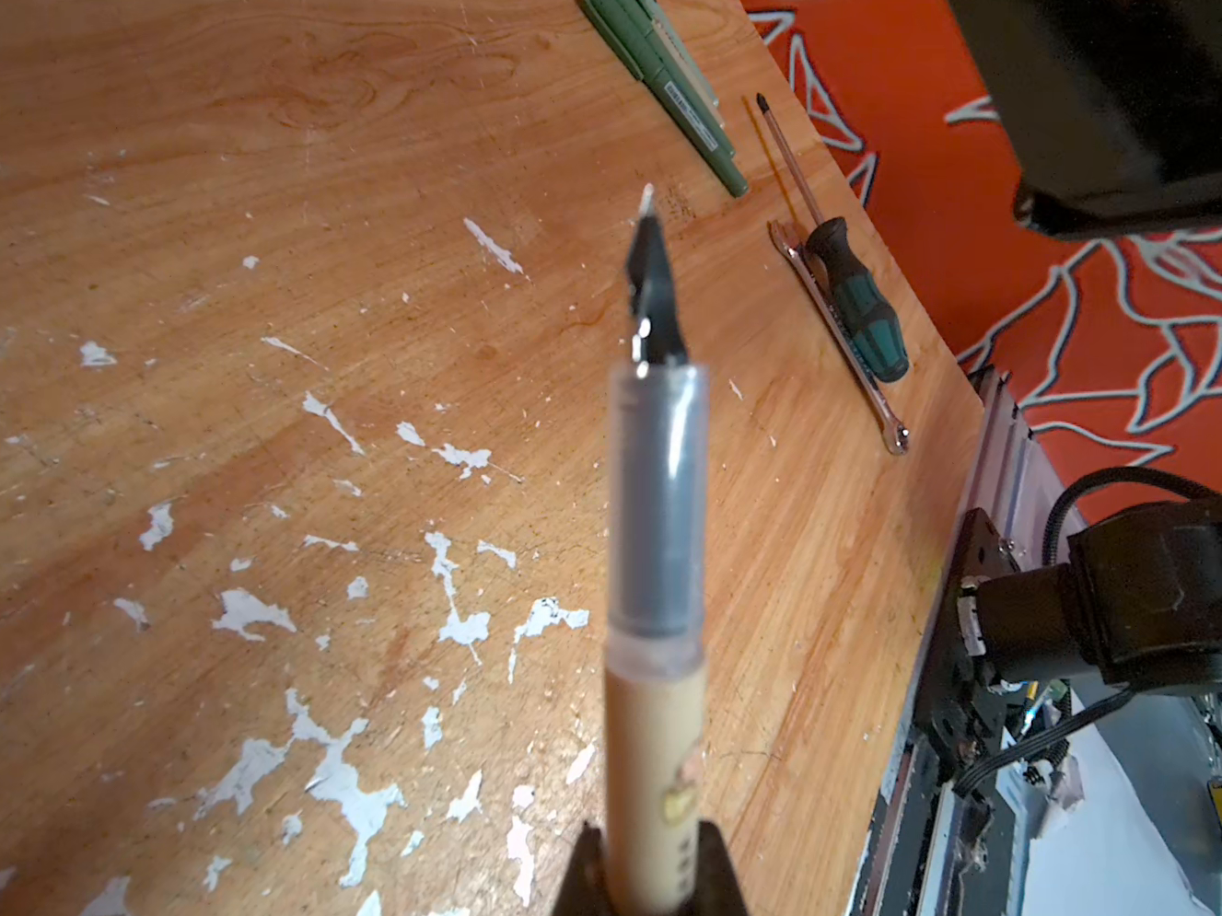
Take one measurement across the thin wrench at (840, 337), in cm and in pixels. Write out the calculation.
True span ≈ 16.8 cm
Edge pixels: (776, 221), (905, 453)
Span in pixels = √((905 - 776)² + (453 - 221)²) = 265 px
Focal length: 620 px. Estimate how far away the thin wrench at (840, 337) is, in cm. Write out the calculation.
Depth = focal length · true span / span in pixels = 620 · 16.8 / 265 = 39.3 cm
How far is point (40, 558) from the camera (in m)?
0.142
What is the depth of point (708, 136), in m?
0.372
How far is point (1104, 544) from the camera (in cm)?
32.9
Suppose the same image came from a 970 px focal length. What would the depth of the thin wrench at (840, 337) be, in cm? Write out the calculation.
Depth = focal length · true span / span in pixels = 970 · 16.8 / 265 = 61.5 cm
